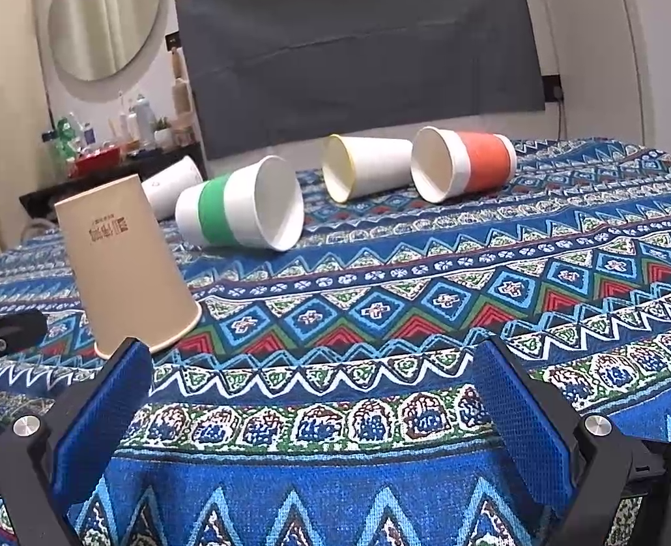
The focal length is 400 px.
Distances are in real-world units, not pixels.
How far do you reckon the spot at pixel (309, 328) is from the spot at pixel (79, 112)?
158.9 cm
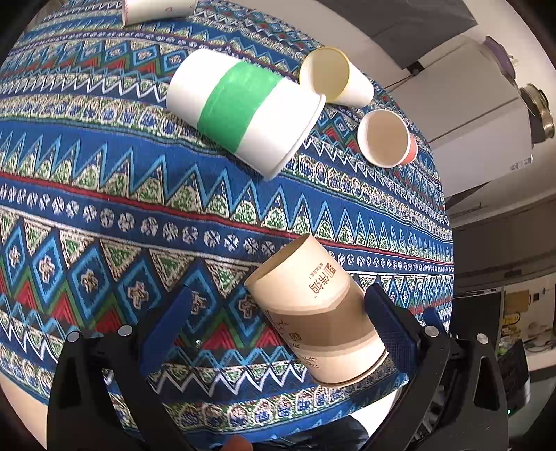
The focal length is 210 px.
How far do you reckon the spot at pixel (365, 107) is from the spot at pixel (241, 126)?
29.7 cm
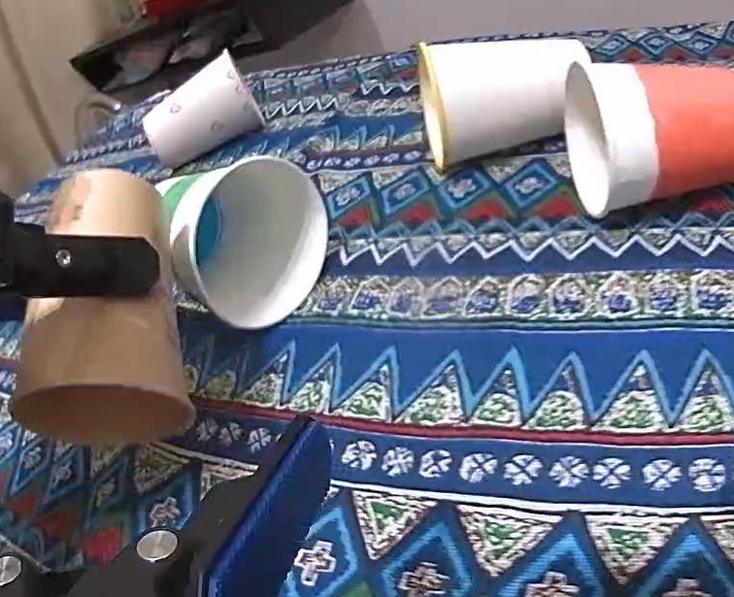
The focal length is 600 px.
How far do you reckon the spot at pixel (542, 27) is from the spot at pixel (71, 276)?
112.6 cm
